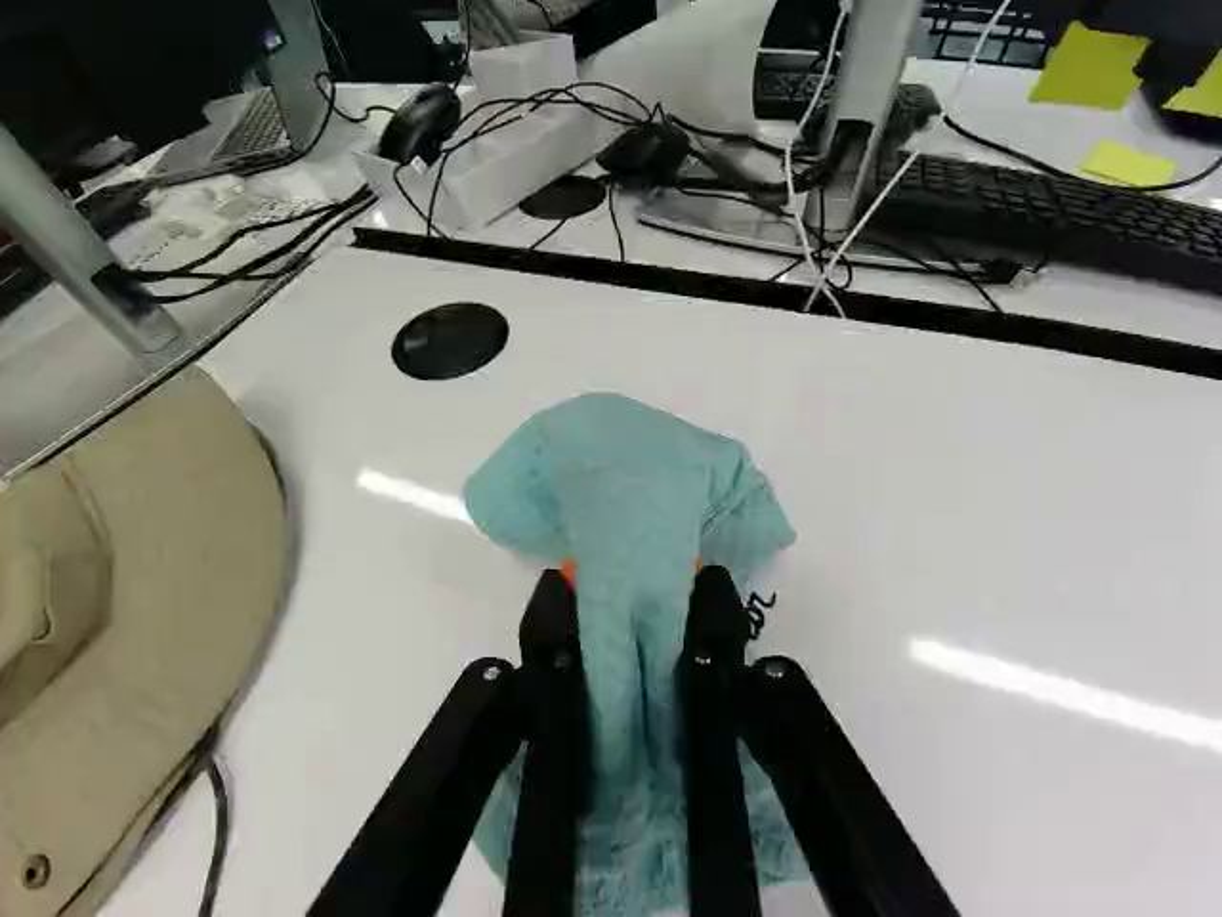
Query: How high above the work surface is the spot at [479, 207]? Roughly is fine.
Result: Around 2 cm
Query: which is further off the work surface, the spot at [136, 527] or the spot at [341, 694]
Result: The spot at [136, 527]
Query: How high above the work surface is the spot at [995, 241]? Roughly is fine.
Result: Around 2 cm
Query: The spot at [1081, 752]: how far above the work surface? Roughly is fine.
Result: Around 0 cm
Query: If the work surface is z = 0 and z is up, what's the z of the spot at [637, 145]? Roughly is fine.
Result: Around 4 cm
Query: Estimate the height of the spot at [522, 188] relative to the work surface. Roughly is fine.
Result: Around 2 cm
